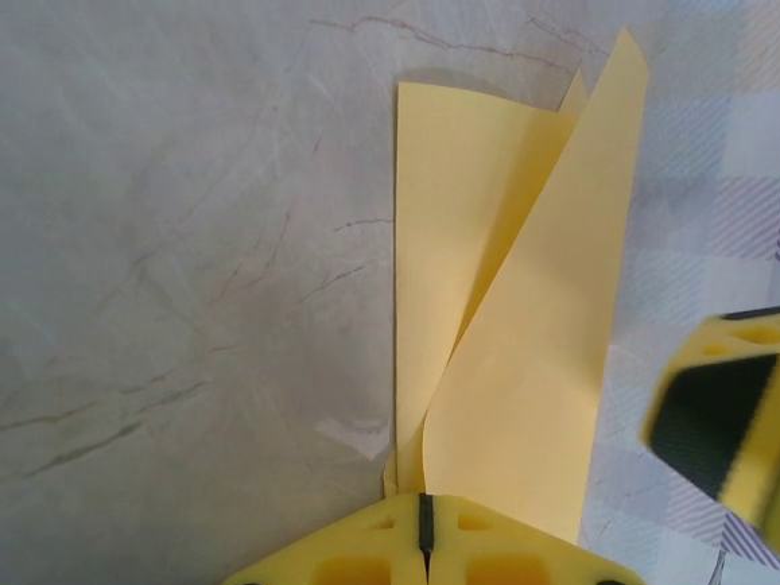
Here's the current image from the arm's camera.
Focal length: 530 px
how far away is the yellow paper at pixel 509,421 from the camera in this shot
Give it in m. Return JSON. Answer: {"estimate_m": 0.117}
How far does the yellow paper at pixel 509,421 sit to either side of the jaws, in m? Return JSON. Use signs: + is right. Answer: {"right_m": 0.018}
